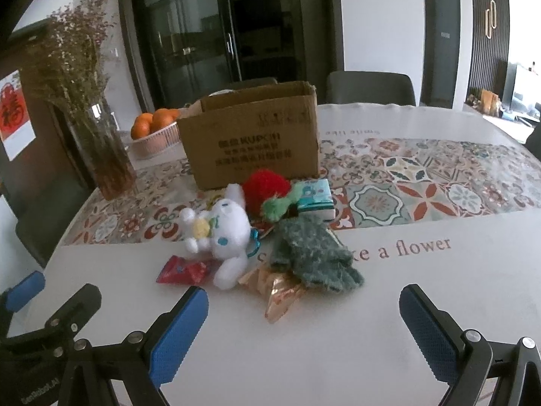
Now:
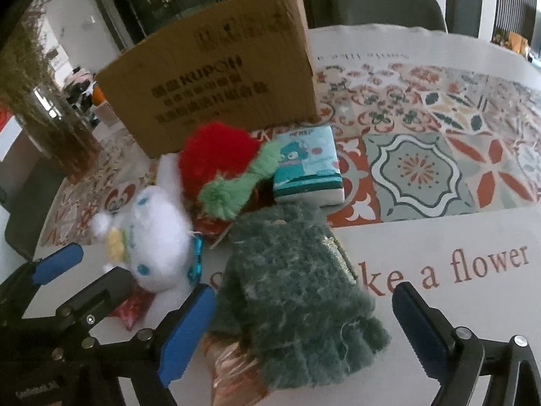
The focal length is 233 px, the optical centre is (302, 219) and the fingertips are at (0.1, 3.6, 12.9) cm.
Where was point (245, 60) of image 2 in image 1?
[282, 135]
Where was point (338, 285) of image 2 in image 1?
[336, 246]
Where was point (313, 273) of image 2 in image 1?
[323, 240]
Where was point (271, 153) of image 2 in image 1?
[298, 189]
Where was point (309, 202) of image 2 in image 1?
[317, 216]
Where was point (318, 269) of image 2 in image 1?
[325, 239]
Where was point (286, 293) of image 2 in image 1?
[311, 245]
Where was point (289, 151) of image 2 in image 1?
[305, 190]
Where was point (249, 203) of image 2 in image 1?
[285, 214]
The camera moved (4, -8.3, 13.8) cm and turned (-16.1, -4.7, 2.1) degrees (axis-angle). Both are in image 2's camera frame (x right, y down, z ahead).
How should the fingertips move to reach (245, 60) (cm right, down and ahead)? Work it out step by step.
In image 1: (282, 135)
Lens distortion: too large to triangulate
Estimated depth ≈ 16.9 cm
Right of the camera ≈ -5.2 cm
Down from the camera ≈ -14.4 cm
From the fingertips = (right, down, depth) − fingertips = (-5.2, -14.4, 16.9) − (0.1, 3.6, 12.9) = (-5.3, -18.0, 4.0) cm
Between the fingers? no
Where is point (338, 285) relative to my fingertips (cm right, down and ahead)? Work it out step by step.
In image 1: (336, 246)
Lens distortion: small
Corrected for the turn = (336, 246) rotated by (16.1, 4.7, -2.1) degrees = (356, 178)
Parallax in y = 178 − 285 = -107 px
Pixels from centre = 178 − 219 = -41 px
Depth = (focal length × move down − pixels from centre × move ahead) ÷ parallax = (233 × (-8.3) − (-41) × 13.8) ÷ (-107) = (-1933.9 − (-565.8)) ÷ (-107) = -1368.1 ÷ (-107) = 12.8 cm
Right of the camera = (x − centre x) × depth ÷ focal length = (338 − 302) × 12.8 ÷ 233 = 2.0 cm
Down from the camera = (y − centre y) × depth ÷ focal length = (285 − 219) × 12.8 ÷ 233 = 3.6 cm
From the fingertips = (right, down, depth) − fingertips = (2.0, 3.6, 12.8) − (0.1, 3.6, 12.9) = (1.9, 0.0, -0.1) cm
Between the fingers? yes
